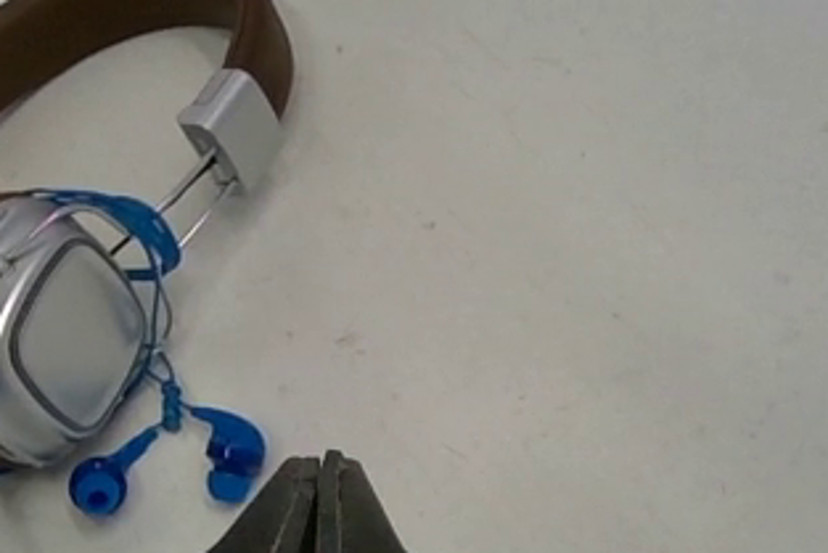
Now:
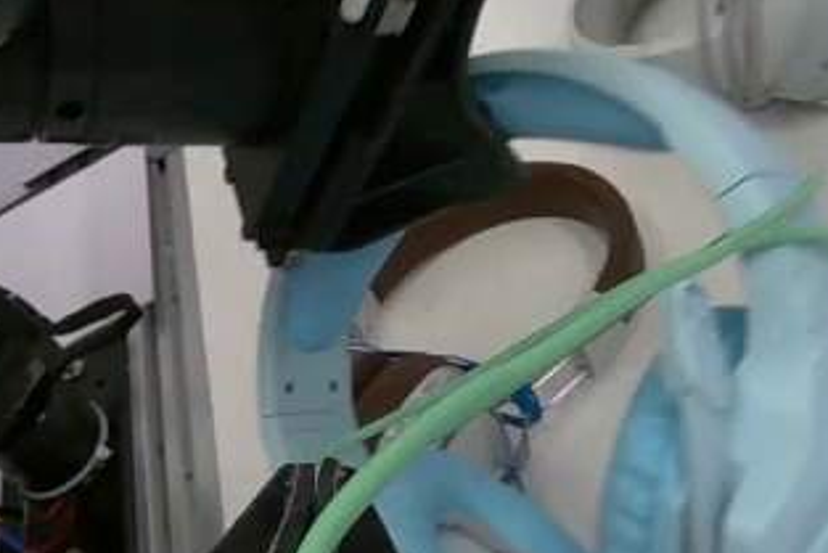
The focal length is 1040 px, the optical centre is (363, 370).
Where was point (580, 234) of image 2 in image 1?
[197, 39]
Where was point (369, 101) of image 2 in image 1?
out of view
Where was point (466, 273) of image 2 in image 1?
[61, 122]
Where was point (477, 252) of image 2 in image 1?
[72, 94]
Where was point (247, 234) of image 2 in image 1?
out of view
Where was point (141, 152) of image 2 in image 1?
out of view
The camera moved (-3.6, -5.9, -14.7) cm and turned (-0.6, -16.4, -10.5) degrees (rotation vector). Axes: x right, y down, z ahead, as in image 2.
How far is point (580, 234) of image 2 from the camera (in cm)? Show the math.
Same point in image 1: (197, 39)
Lens distortion: small
With the camera's turn undone = (197, 39) rotated by (0.6, 16.4, 10.5) degrees = (560, 28)
Shift in y = 28 - 234 = -206 px
Pixels from centre = 28 - 370 = -342 px
Depth = (focal length * move down - pixels from centre * move ahead) / shift = (1040 * (-5.9) - (-342) * (-14.7)) / (-206) = (-6136 - 5027.4) / (-206) = -11163.4 / (-206) = 54.2 cm
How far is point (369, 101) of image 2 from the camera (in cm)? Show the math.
Same point in image 1: out of view, so can't triangulate
Depth ≈ 25.2 cm
